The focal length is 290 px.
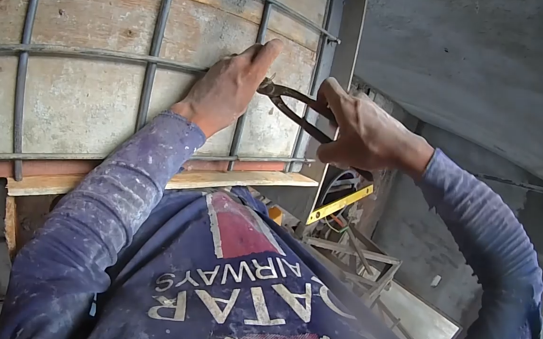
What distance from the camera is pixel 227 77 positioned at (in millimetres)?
338

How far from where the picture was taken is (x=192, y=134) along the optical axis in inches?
12.78

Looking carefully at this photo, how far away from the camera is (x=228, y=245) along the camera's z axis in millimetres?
291

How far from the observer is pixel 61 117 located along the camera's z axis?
27.1 cm

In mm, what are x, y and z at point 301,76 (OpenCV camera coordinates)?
(62, -177, 545)

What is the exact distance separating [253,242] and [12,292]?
239mm

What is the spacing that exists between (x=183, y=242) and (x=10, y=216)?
0.637 ft

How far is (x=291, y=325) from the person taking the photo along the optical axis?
20.3 cm

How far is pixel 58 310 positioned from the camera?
164 mm

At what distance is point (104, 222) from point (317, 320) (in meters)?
0.213

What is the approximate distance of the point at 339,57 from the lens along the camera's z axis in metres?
0.599

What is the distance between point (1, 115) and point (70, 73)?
0.318 feet

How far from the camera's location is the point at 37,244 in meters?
0.193

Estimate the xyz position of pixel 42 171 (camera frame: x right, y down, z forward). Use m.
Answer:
(-0.272, 0.001, 0.272)

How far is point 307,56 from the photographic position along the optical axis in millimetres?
539

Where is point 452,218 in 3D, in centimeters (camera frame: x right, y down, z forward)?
(21.0, 5.1, 28.1)

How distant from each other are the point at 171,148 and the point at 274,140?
276 mm

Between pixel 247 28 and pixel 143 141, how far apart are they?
246mm
